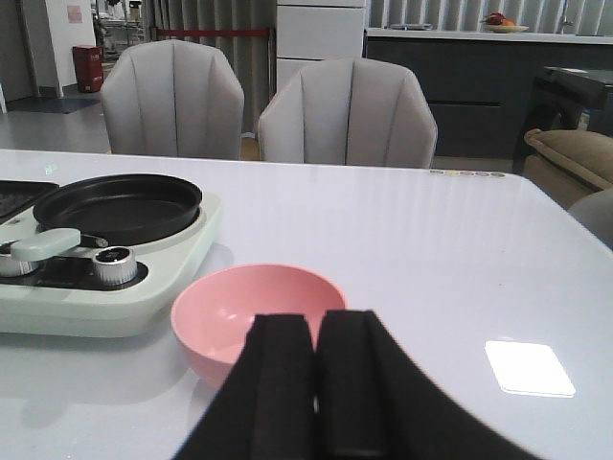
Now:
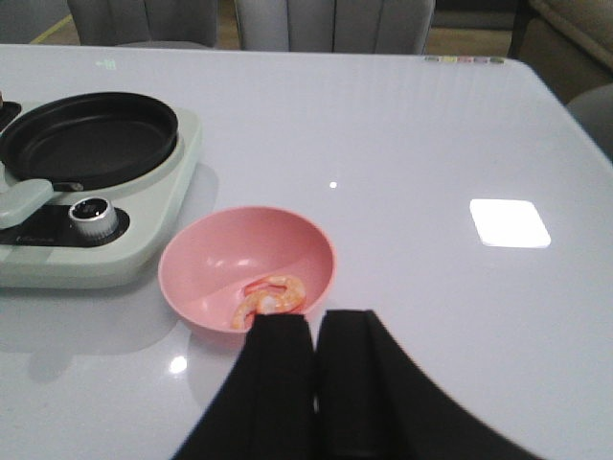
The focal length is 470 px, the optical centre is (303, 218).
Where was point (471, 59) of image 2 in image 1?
[473, 173]
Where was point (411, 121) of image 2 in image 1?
[420, 217]
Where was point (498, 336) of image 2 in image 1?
[521, 404]
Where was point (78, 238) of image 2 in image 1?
[96, 283]
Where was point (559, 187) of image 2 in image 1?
[570, 274]
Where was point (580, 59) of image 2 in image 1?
[579, 188]
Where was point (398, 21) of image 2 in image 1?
[405, 149]
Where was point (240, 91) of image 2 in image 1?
[259, 190]
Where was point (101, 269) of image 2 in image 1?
[114, 311]
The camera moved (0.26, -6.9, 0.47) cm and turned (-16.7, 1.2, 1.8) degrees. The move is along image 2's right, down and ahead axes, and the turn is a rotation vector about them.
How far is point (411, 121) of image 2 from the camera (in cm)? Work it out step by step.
In image 1: (420, 217)
Lens distortion: small
Corrected for the turn = (420, 217) rotated by (16.7, -1.2, -1.8) degrees = (412, 73)
Parallax in y = 73 - 121 = -48 px
Pixels from centre = 73 - 218 = -145 px
Depth = (focal length * move down - pixels from centre * move ahead) / parallax = (470 * (-6.9) - (-145) * 0.47) / (-48) = (-3243 - (-68.15)) / (-48) = -3174.85 / (-48) = 66.1 cm
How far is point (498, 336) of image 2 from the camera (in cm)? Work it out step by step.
In image 1: (521, 404)
Lens distortion: small
Corrected for the turn = (521, 404) rotated by (16.7, -1.2, -1.8) degrees = (499, 251)
Parallax in y = 251 - 336 = -85 px
Pixels from centre = 251 - 218 = 33 px
Depth = (focal length * move down - pixels from centre * move ahead) / parallax = (470 * (-6.9) - 33 * 0.47) / (-85) = (-3243 - 15.51) / (-85) = -3258.51 / (-85) = 38.3 cm
